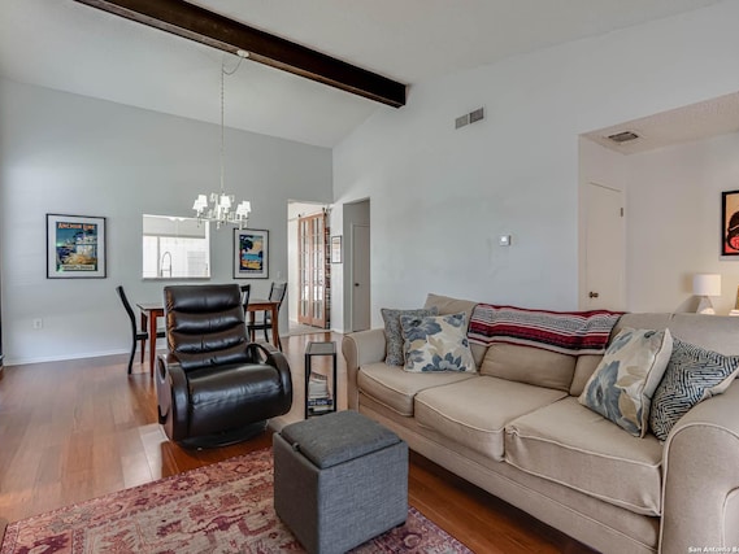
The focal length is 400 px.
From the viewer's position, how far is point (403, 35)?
3746mm

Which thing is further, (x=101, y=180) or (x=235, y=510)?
(x=101, y=180)

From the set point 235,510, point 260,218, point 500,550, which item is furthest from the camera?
point 260,218

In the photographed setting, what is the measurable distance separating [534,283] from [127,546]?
3.43m

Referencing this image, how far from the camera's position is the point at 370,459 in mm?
1623

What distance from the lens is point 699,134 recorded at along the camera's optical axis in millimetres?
3327

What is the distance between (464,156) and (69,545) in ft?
14.1

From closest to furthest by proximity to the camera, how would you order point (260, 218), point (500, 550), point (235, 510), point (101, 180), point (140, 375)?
point (500, 550) < point (235, 510) < point (140, 375) < point (101, 180) < point (260, 218)

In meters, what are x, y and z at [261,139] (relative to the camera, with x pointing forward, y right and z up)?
(6.36, -1.70, 2.18)

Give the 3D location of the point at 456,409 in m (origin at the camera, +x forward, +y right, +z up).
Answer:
(2.00, 0.44, -0.67)

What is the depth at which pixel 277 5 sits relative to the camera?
3.36 metres

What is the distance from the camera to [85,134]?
16.6 feet

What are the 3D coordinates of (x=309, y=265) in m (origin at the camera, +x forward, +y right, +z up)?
(8.08, -1.19, 0.24)

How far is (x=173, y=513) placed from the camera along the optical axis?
1931 millimetres

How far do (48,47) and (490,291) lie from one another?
5172 mm

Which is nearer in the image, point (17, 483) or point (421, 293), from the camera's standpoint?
point (17, 483)

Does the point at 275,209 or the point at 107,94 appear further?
the point at 275,209

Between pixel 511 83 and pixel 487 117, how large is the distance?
1.23 feet

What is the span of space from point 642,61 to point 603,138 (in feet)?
2.12

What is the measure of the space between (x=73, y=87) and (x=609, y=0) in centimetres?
567

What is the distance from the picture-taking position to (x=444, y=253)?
466 centimetres

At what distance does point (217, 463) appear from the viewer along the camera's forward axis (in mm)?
2416

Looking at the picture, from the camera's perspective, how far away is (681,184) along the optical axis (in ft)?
11.9
